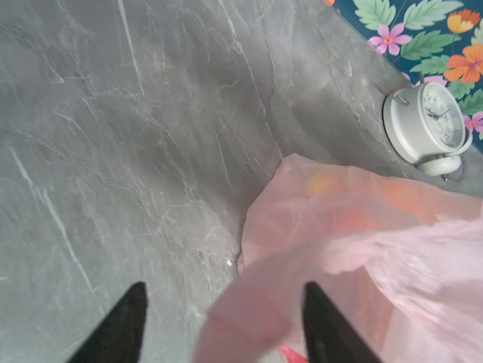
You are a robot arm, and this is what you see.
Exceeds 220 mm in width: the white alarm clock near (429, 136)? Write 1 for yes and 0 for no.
0
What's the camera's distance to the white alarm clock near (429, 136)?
35.8 cm.
